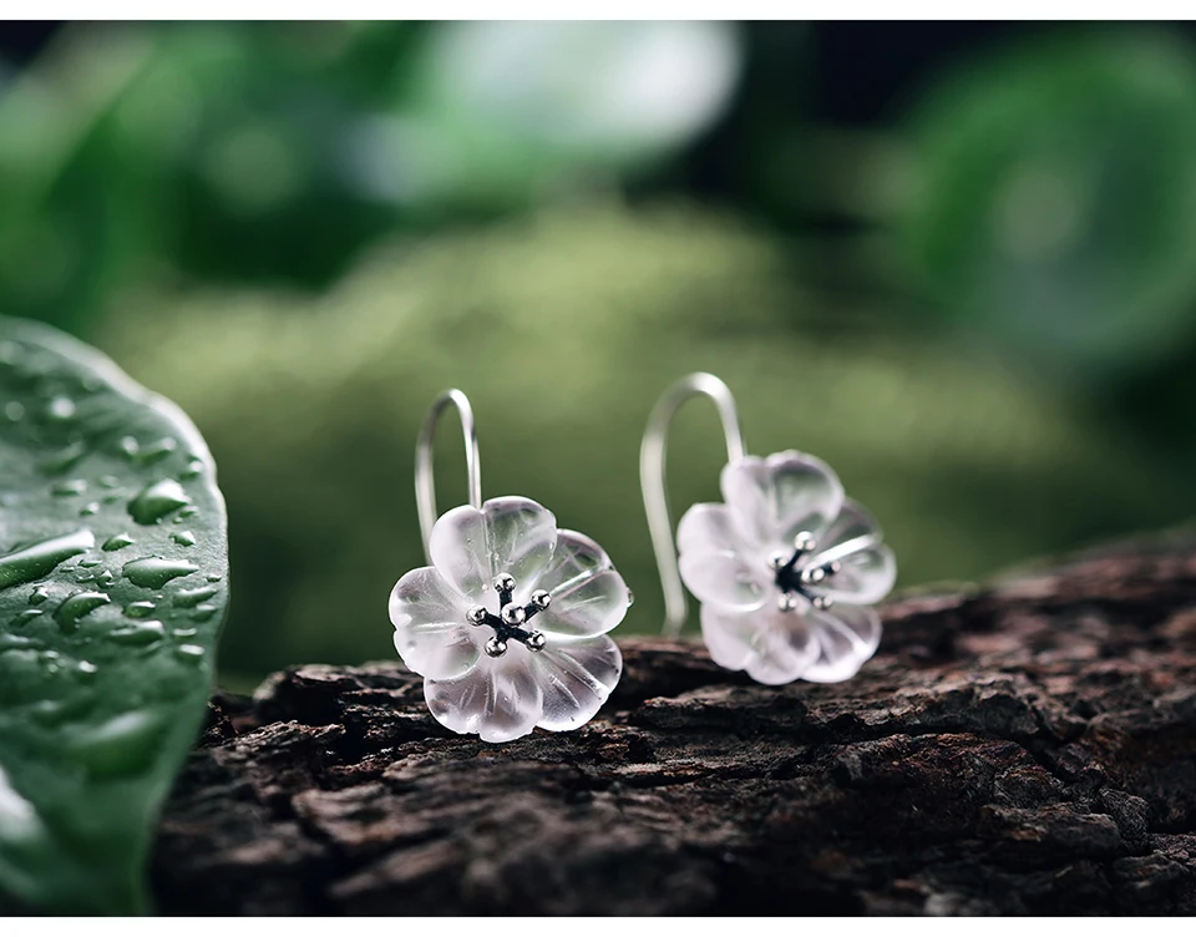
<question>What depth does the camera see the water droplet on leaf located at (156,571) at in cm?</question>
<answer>12cm</answer>
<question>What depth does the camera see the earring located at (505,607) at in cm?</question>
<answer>12cm</answer>
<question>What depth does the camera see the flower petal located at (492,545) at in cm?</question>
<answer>12cm</answer>
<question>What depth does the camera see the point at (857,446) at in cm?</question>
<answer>20cm</answer>
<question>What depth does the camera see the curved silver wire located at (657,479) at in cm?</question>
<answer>16cm</answer>
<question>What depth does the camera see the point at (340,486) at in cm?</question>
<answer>19cm</answer>
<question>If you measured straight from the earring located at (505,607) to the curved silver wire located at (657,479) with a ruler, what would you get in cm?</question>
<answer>4cm</answer>
